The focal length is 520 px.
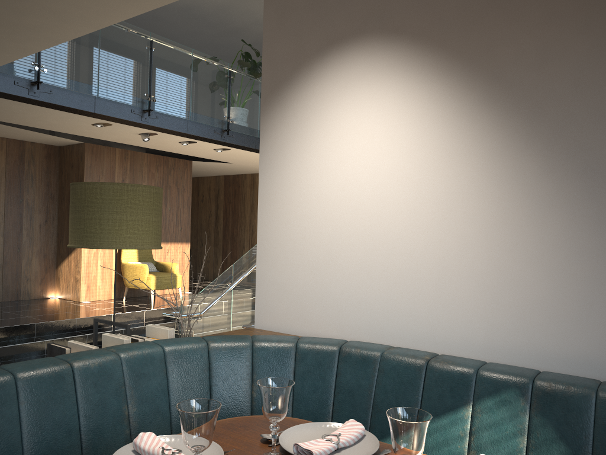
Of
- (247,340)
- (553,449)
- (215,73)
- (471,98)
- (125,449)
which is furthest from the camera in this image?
(215,73)

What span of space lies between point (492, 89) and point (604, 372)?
3.29ft

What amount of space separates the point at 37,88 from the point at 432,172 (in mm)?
5381

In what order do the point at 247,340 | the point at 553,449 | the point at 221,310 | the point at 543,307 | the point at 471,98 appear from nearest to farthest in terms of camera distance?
the point at 553,449, the point at 543,307, the point at 471,98, the point at 247,340, the point at 221,310

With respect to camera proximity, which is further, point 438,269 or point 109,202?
point 109,202

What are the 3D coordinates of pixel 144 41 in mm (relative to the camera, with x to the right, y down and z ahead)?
(-2122, -2574, 7009)

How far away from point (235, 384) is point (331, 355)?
374 millimetres

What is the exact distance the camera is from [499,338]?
5.99ft

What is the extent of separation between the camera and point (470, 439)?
1.64m

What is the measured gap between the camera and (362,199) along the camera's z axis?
216cm

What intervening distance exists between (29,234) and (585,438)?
927 centimetres

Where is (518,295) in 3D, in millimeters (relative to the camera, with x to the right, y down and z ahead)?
(734, 207, 1790)

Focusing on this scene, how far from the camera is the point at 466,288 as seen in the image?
1.90 meters

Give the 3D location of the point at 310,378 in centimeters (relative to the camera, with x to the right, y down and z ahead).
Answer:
(3, 54, 197)

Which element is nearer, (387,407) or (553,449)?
(553,449)

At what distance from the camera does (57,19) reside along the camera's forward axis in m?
3.68

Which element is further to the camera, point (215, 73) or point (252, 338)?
point (215, 73)

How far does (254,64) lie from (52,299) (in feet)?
17.4

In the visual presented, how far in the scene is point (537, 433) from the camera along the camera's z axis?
154cm

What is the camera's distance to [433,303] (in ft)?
6.47

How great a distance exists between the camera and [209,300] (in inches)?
232

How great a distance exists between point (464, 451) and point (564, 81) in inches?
48.5

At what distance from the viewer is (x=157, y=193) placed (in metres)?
2.50
